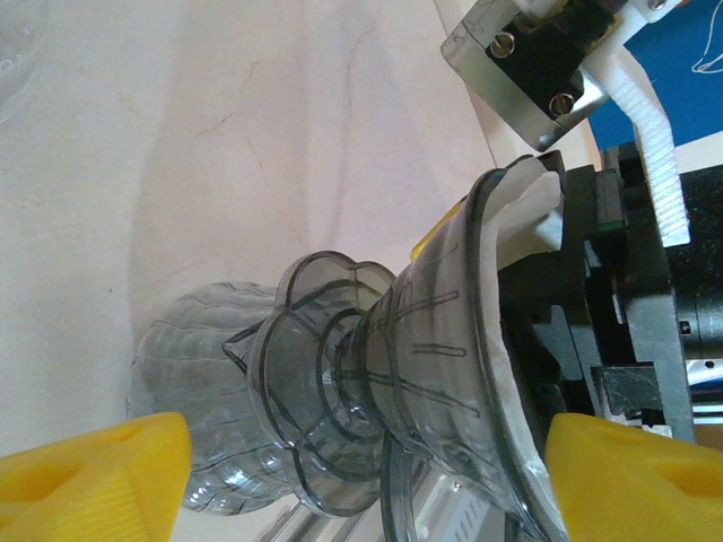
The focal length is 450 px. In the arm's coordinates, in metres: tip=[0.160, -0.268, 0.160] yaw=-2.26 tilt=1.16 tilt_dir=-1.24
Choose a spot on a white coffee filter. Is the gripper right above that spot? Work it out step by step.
White coffee filter: pixel (526, 199)
Spot straight below the gripper: (94, 458)
Error right in the image ≈ 0.028 m
Error up in the image ≈ 0.060 m
Image right, in the arm's axes = (cos(yaw), sin(yaw)) = (cos(-2.26), sin(-2.26)) = (-0.636, -0.772)
Image up, in the arm's axes = (-sin(yaw), cos(yaw)) = (0.772, -0.636)
Move = error right × image right + error up × image up = 0.028 × (-0.636, -0.772) + 0.060 × (0.772, -0.636) = (0.029, -0.060) m
Goal = tip + move = (0.160, -0.268) + (0.029, -0.060) = (0.189, -0.328) m
Distance to move = √(0.029² + (-0.060)²) = 0.067 m
Lined up (within 0.02 m)? 0.067 ≥ 0.02, so no
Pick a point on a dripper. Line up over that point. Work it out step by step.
Dripper: pixel (440, 338)
Spot straight below the gripper: (94, 458)
Error right in the image ≈ 0.005 m
Error up in the image ≈ 0.020 m
Image right, in the arm's axes = (cos(yaw), sin(yaw)) = (cos(-2.26), sin(-2.26)) = (-0.636, -0.772)
Image up, in the arm's axes = (-sin(yaw), cos(yaw)) = (0.772, -0.636)
Move = error right × image right + error up × image up = 0.005 × (-0.636, -0.772) + 0.020 × (0.772, -0.636) = (0.012, -0.017) m
Goal = tip + move = (0.160, -0.268) + (0.012, -0.017) = (0.172, -0.285) m
Distance to move = √(0.012² + (-0.017)²) = 0.021 m
Lined up already (within 0.02 m)? 0.021 ≥ 0.02, so no
